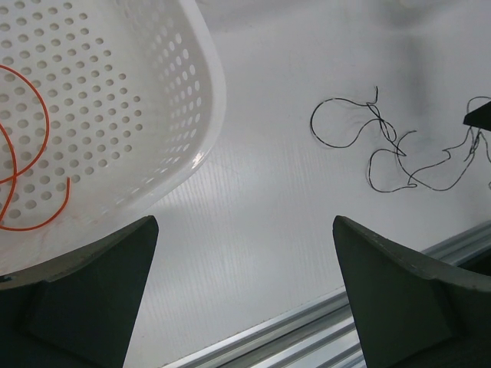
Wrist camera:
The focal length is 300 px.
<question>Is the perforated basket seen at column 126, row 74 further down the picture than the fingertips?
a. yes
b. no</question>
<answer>b. no</answer>
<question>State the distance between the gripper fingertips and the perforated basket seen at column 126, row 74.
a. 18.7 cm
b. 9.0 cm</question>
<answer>a. 18.7 cm</answer>
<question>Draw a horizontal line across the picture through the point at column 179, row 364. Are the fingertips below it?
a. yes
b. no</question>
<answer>b. no</answer>
